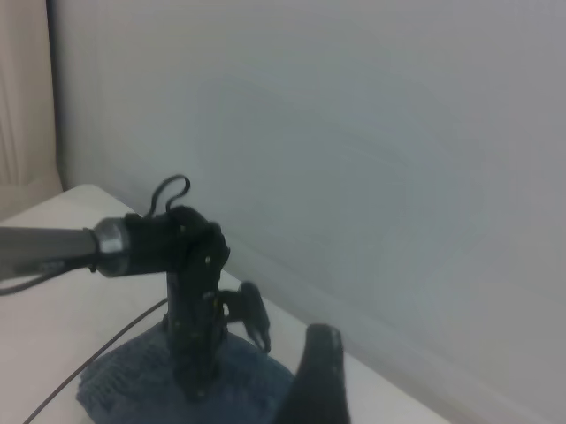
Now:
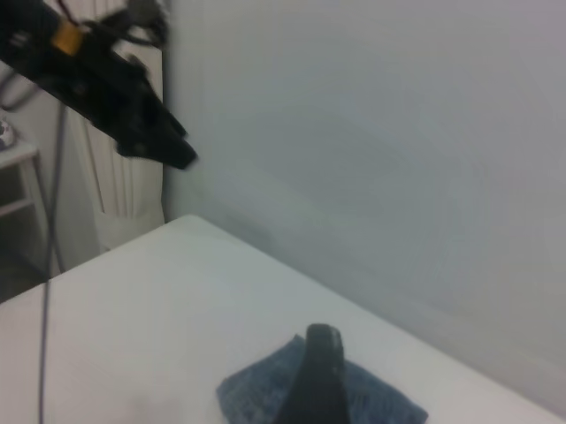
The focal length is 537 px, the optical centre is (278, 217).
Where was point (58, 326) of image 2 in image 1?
out of view
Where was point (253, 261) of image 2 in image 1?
hidden
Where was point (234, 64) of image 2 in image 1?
[131, 12]
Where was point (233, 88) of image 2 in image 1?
[131, 41]
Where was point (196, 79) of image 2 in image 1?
[87, 25]
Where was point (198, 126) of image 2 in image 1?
[93, 82]
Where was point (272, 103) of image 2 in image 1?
[178, 64]
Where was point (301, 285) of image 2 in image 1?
hidden
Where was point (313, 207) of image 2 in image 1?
[227, 188]
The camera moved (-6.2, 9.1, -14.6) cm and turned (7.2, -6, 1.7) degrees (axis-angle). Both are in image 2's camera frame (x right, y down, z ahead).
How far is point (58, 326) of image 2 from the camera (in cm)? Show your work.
In image 1: out of view, so can't triangulate
Depth ≈ 93.2 cm
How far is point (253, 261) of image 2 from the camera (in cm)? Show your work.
In image 1: hidden, so can't triangulate
Depth ≈ 110.2 cm
